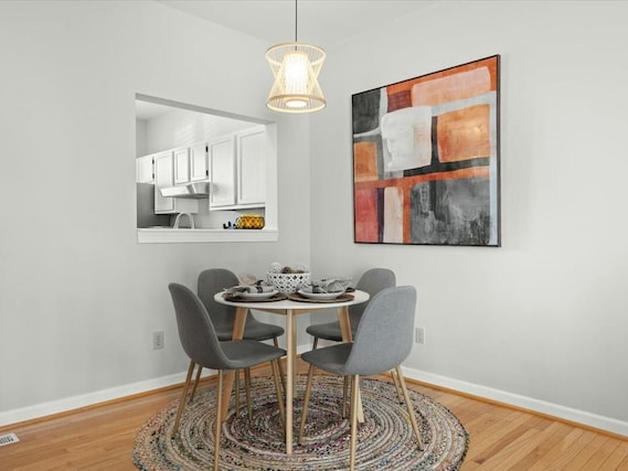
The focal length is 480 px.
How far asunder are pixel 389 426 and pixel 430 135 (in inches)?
73.7

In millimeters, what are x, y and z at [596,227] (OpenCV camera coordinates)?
(1503, -41, 2571)

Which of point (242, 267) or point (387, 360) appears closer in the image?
point (387, 360)

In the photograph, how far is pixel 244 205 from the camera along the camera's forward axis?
4.59 m

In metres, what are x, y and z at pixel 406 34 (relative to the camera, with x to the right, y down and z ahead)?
(0.67, -1.45, 3.47)

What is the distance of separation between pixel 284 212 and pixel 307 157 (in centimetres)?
55

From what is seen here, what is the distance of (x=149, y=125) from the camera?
6.51m

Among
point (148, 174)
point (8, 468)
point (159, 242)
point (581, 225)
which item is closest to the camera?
point (8, 468)

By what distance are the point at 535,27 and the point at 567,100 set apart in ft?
1.63

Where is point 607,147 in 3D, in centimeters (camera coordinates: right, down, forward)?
(154, -46, 253)

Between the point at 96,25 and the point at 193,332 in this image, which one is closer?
the point at 193,332

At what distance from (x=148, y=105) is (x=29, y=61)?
313 centimetres

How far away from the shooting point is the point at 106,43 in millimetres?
2987

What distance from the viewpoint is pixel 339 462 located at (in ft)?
7.10

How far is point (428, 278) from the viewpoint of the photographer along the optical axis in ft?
11.1

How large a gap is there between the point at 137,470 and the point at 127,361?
111cm

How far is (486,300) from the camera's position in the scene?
3060mm

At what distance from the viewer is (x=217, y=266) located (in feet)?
11.8

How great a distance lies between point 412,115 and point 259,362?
2052 mm

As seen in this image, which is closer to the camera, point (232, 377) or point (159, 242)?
point (232, 377)

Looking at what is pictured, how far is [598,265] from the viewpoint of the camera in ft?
8.44

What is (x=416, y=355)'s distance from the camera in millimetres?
3465

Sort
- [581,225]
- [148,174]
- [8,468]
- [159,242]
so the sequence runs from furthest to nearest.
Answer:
[148,174]
[159,242]
[581,225]
[8,468]
